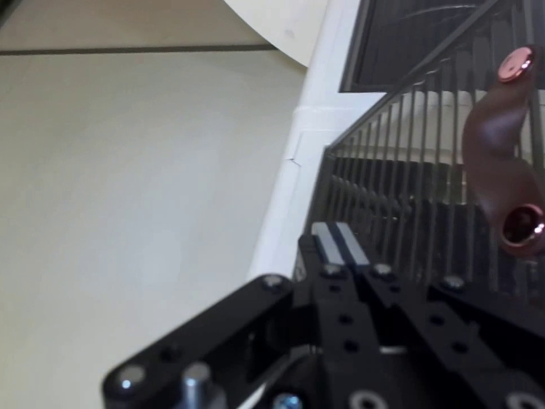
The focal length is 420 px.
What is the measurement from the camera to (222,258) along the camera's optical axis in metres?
0.697

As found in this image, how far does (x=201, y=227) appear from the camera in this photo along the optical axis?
0.740 m

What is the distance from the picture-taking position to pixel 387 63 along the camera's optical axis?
0.408 metres

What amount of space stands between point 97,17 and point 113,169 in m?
0.604

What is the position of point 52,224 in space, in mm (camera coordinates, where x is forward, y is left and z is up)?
(831, 450, -40)

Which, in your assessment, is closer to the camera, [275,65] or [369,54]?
[369,54]

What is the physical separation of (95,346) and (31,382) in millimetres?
121

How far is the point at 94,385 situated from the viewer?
637 mm

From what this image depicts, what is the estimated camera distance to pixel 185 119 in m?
0.891

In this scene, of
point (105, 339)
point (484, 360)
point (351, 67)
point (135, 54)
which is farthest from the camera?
point (135, 54)

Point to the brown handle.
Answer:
(491, 142)

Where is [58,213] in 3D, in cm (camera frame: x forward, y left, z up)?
(84.4, 44.5, -1.8)

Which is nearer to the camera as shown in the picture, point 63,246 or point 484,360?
point 484,360

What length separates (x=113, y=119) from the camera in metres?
0.950

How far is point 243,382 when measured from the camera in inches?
4.21

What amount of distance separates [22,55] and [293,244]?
1249 millimetres

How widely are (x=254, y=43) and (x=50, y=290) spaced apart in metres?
0.680

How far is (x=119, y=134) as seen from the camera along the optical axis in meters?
0.918
